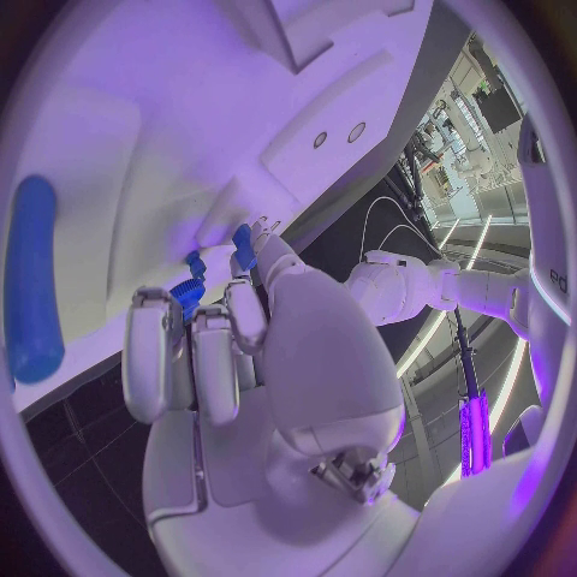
In this image, the depth of the spot at pixel <156, 254> is roughly 90 millimeters.
The spot at pixel <197, 188> sits 76 millimeters from the camera.
The spot at pixel <412, 184> sits 482 millimeters from the camera.
The distance from the camera to the spot at pixel <227, 167> comes out to 80 millimeters.
The camera sees the spot at pixel <146, 268> at a depth of 90 millimeters.
The estimated depth of the spot at pixel <295, 134> from the camera is 84 millimeters.
The distance from the camera to the spot at pixel <261, 185> is 114 millimeters.
A straight line from the spot at pixel <156, 254> to the spot at pixel <261, 185> would be 86 millimeters long.
